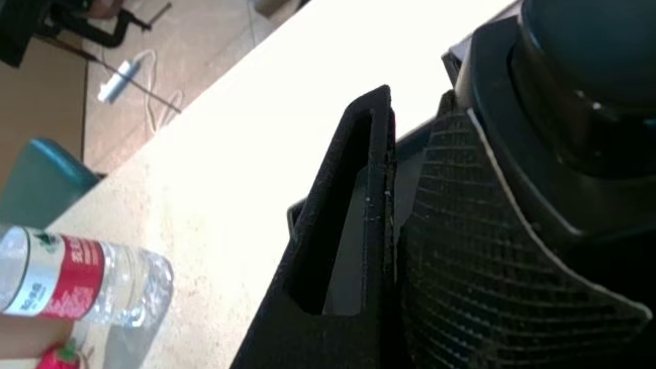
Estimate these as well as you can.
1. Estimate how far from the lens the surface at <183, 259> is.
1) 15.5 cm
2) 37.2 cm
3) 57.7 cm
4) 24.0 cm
3) 57.7 cm
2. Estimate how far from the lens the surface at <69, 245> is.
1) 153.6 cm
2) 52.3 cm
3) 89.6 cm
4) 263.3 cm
2) 52.3 cm
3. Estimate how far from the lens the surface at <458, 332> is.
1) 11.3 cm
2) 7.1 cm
2) 7.1 cm
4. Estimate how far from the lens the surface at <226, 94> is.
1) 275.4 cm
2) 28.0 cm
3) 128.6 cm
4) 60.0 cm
4) 60.0 cm
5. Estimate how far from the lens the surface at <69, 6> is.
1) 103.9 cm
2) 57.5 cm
1) 103.9 cm
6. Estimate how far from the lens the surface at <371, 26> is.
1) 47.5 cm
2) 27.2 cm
1) 47.5 cm
